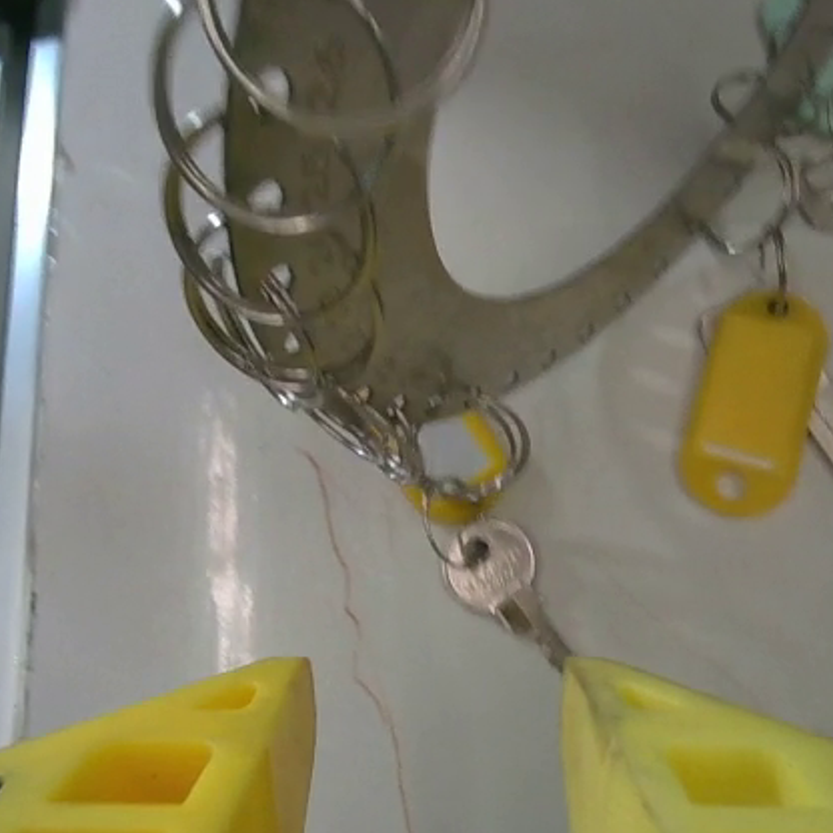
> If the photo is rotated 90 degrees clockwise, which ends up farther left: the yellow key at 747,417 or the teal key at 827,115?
the yellow key
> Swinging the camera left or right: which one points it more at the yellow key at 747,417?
right
